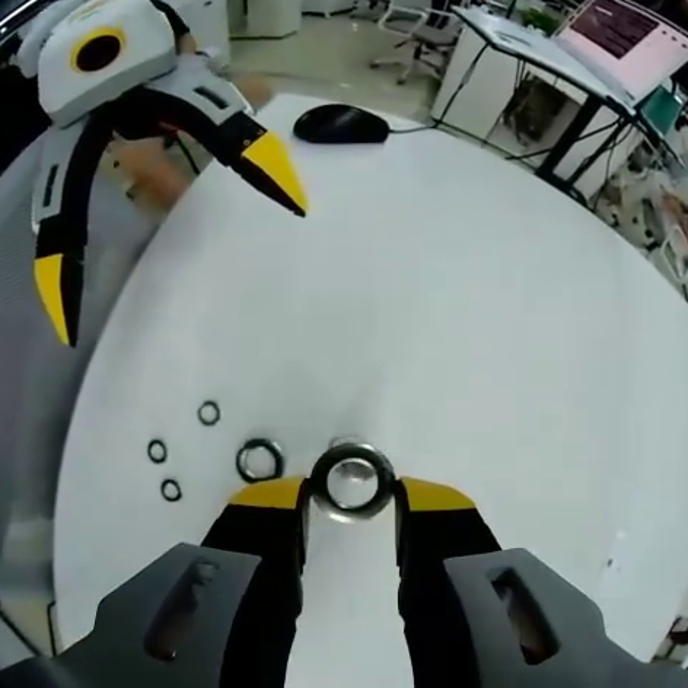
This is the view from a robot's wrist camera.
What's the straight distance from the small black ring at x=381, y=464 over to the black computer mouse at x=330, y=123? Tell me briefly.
Straight line: 33.2 cm.
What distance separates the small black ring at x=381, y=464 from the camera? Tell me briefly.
Looks like 12.7 cm.
